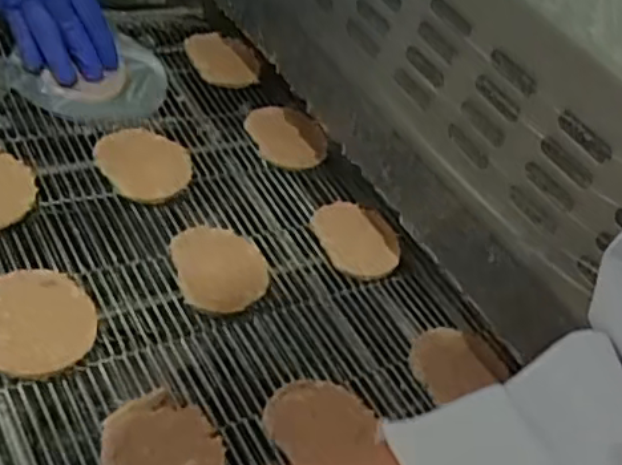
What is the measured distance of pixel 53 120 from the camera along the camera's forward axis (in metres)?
0.565

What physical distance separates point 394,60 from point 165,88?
0.197 metres

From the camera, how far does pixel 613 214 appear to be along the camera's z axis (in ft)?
1.354

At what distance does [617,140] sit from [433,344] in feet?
0.589

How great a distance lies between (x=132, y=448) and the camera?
401 mm

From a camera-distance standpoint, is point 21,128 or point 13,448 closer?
point 13,448

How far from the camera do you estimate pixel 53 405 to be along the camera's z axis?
41.6cm

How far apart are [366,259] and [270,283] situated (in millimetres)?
83

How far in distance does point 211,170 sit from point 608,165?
0.291 meters

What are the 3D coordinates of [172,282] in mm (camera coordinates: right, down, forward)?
(-88, 32, 496)

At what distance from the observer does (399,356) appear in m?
0.505

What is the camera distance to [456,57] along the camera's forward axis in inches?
18.71

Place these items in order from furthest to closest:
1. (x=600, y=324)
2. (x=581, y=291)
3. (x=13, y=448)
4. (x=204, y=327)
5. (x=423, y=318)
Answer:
(x=423, y=318), (x=204, y=327), (x=581, y=291), (x=13, y=448), (x=600, y=324)

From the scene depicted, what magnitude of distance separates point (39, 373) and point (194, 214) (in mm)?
162

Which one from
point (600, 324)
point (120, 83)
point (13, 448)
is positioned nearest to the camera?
point (600, 324)

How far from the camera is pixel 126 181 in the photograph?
550 mm

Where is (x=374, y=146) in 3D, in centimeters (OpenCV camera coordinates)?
(4.4, -6.0, 54.5)

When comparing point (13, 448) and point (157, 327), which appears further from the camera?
point (157, 327)

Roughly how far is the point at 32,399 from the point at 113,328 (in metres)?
0.063

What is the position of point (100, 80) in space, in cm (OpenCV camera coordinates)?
(-16.6, -12.0, 61.6)

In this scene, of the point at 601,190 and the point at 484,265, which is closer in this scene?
the point at 601,190

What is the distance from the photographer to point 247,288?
0.500m

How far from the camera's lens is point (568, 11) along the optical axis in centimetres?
41.7
